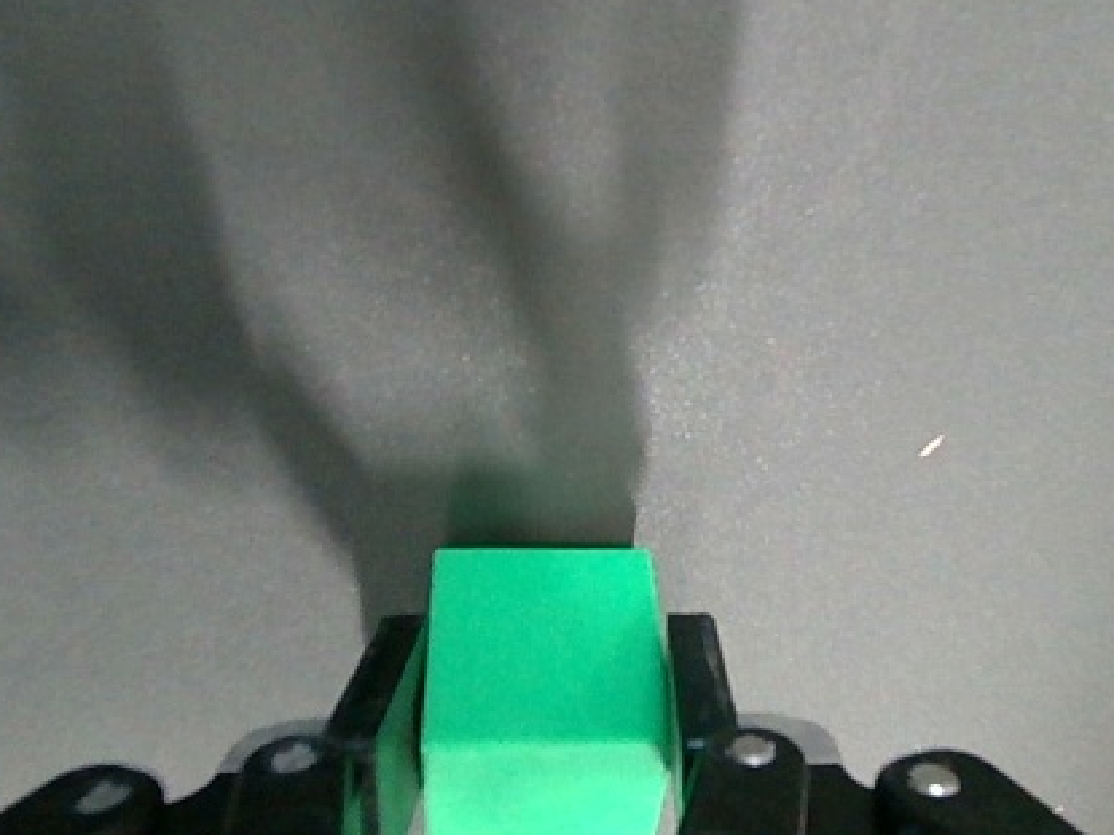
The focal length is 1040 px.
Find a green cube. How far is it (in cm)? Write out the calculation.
Location: (548, 691)
Opposite edges: (425, 710), (669, 710)
Size in pixels = 669 − 425 = 244 px
True size ≈ 3.2 cm
Depth = focal length × true size ÷ size in pixels = 1040 × 3.2 ÷ 244 = 13.6 cm
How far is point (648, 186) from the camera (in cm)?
13.7
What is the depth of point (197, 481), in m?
0.15
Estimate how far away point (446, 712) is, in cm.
13.5
